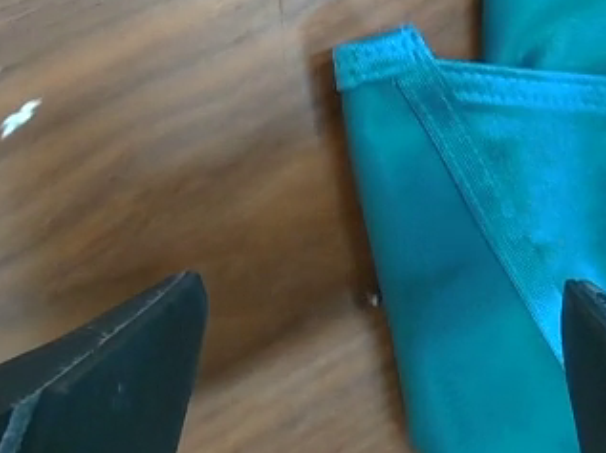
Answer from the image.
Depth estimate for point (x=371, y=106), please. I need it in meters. 0.155 m
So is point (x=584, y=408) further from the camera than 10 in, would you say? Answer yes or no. no
